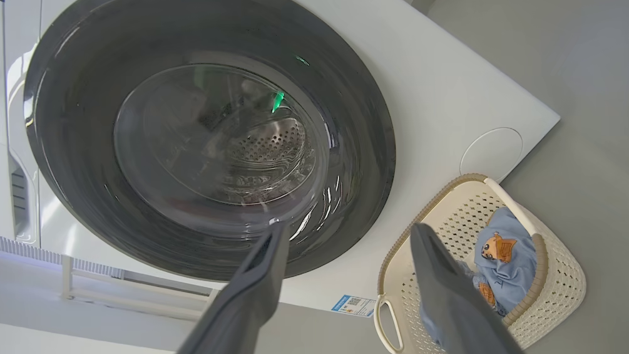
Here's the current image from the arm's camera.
| depth of the spot at (317, 155) | 18.9 inches |
| point-to-point distance the spot at (303, 28)–the spot at (451, 275) | 12.3 inches |
| the spot at (534, 284) behind the spot at (451, 275) (depth) | 8.8 inches |
| lens-to-spot at (169, 2) distance | 12.9 inches |
